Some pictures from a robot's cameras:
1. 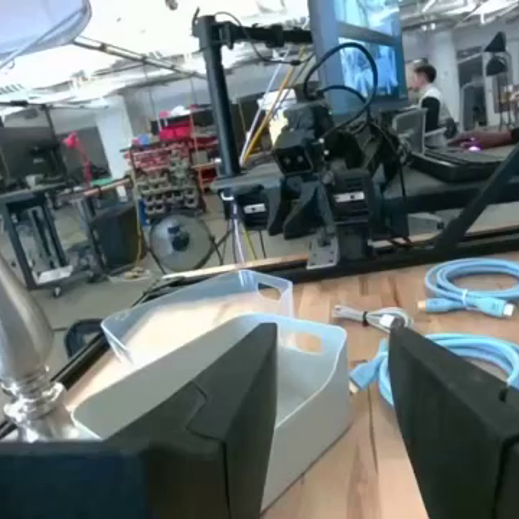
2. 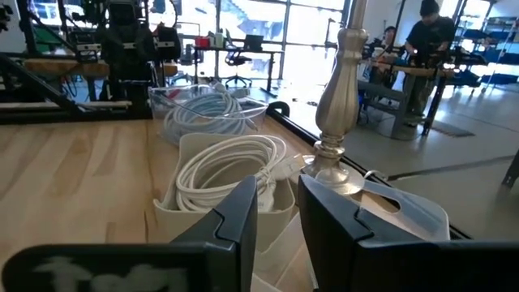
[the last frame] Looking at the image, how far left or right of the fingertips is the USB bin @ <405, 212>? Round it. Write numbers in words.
right sixteen centimetres
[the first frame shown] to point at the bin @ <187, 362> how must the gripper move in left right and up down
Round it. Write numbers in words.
left ten centimetres, down seventeen centimetres
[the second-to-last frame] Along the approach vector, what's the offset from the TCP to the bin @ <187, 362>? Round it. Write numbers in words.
twenty-seven centimetres
